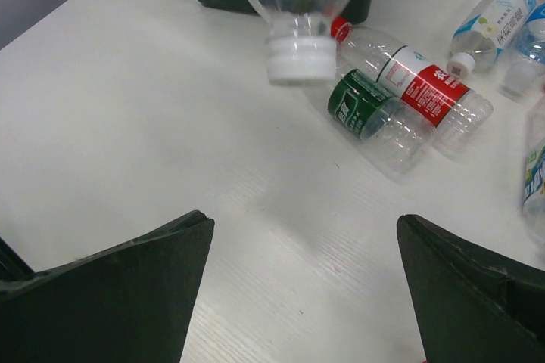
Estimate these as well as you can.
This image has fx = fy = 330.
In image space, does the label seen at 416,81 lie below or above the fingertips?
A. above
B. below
A. above
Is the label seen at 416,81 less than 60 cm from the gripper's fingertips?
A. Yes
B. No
A. Yes
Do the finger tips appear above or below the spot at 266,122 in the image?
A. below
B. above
A. below
